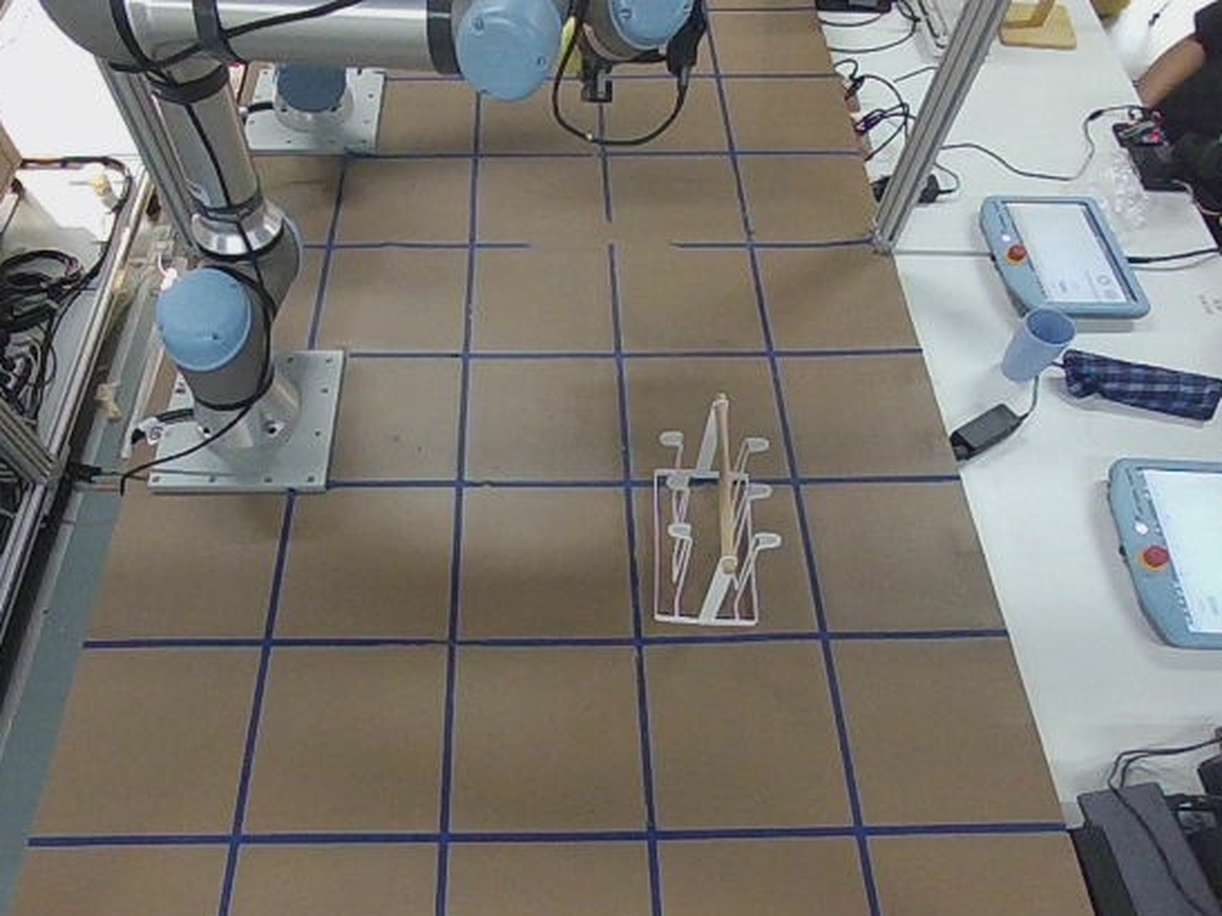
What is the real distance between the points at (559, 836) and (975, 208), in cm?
138.1
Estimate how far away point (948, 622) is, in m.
1.067
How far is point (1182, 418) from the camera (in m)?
1.313
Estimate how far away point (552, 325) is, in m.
1.331
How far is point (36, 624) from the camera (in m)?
1.949
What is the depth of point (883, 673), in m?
1.036
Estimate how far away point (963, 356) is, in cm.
139.1
